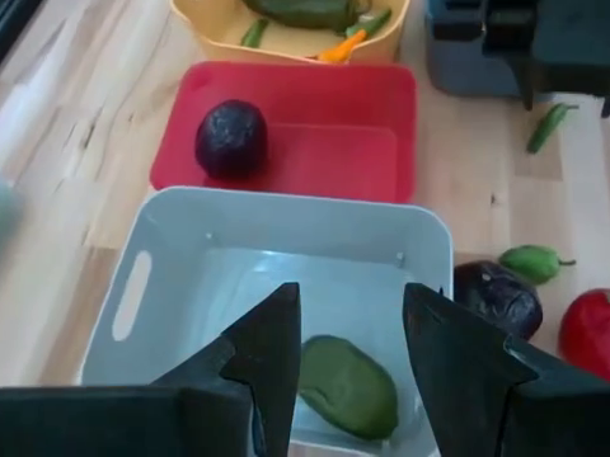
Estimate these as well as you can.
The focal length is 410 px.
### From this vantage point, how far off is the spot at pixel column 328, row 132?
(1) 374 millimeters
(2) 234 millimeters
1

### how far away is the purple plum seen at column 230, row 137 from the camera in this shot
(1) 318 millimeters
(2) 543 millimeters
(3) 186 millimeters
1

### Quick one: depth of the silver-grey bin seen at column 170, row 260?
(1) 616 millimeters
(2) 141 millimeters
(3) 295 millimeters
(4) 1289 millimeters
3

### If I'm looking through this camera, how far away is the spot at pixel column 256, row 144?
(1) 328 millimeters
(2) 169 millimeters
1

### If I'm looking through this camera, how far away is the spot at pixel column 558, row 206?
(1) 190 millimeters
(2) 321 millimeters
2

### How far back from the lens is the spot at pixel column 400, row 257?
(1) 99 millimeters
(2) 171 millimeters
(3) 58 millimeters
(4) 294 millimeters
4

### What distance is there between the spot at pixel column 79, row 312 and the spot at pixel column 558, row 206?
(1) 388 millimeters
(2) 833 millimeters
1

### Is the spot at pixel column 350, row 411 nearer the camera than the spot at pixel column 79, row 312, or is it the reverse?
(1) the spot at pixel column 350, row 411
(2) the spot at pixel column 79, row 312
1

